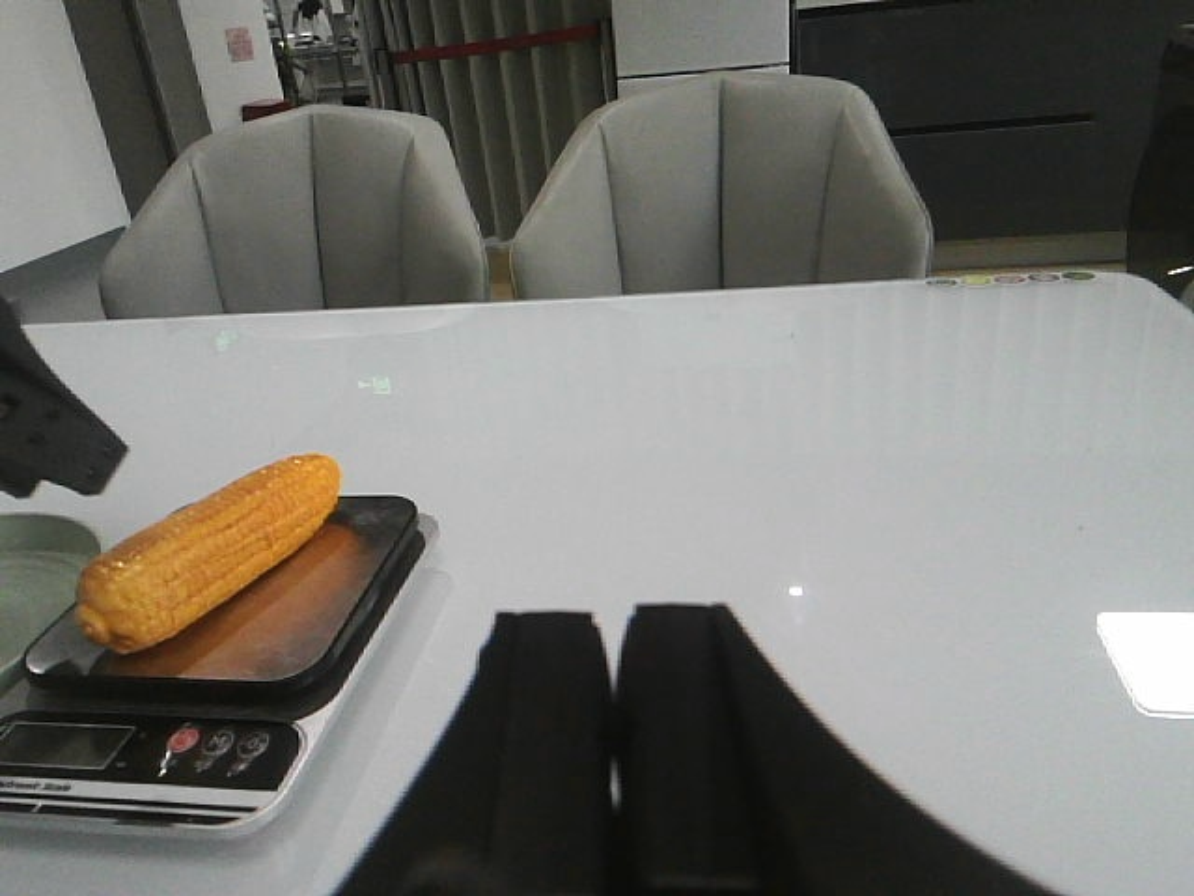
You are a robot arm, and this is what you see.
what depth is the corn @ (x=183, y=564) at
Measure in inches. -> 14.8
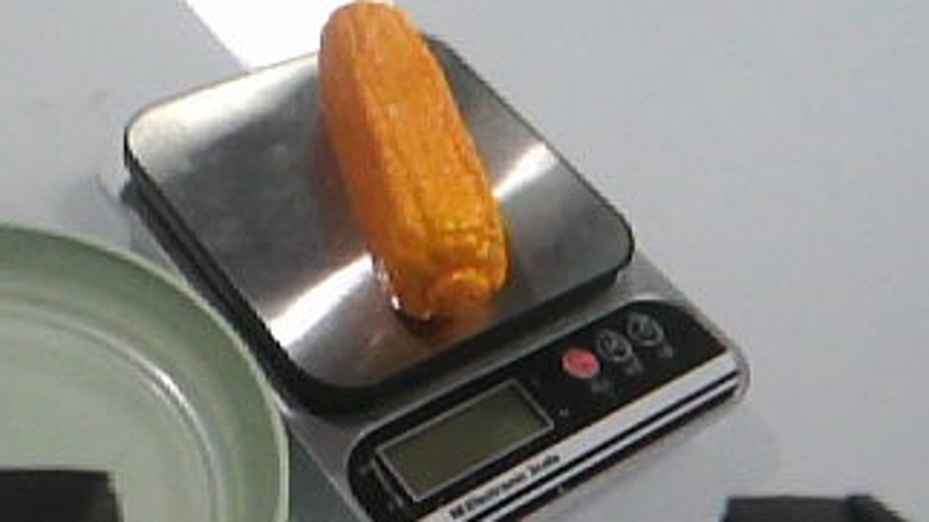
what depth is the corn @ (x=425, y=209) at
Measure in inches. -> 16.5
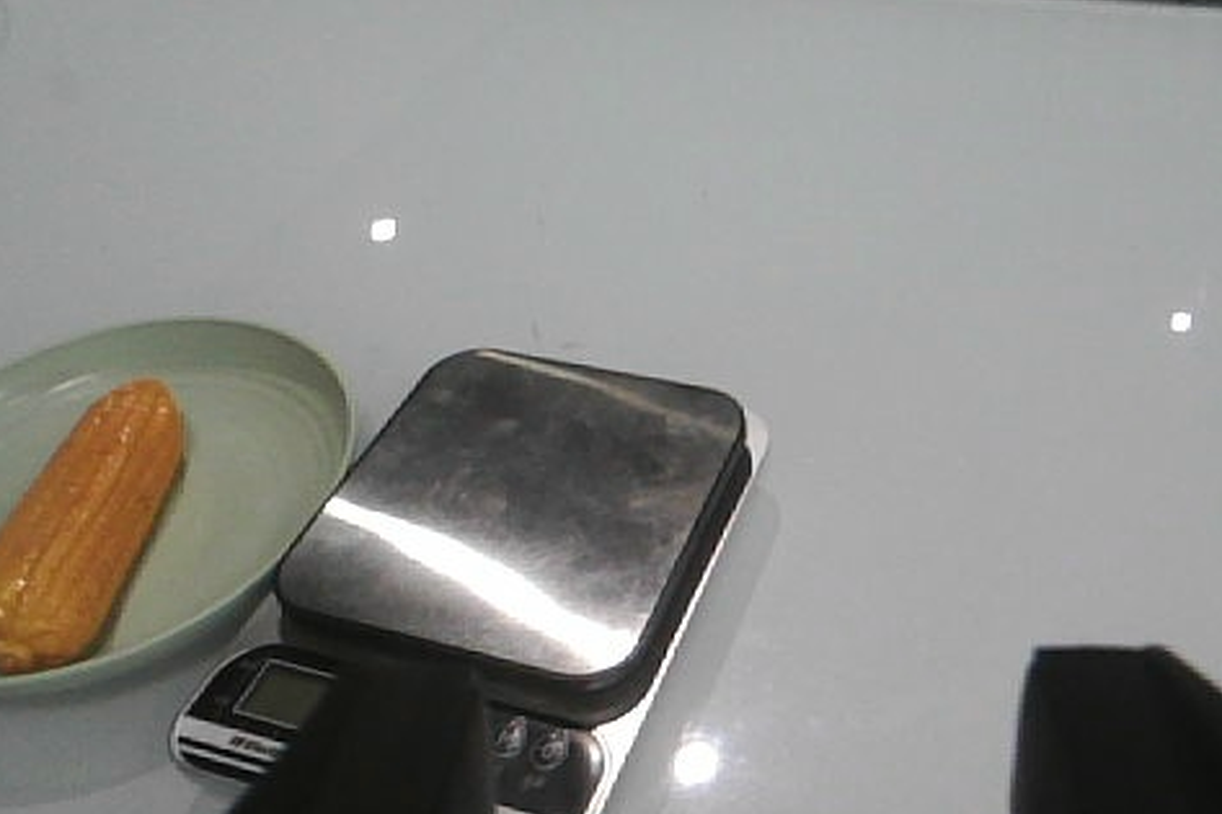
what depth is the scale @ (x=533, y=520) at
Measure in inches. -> 17.6
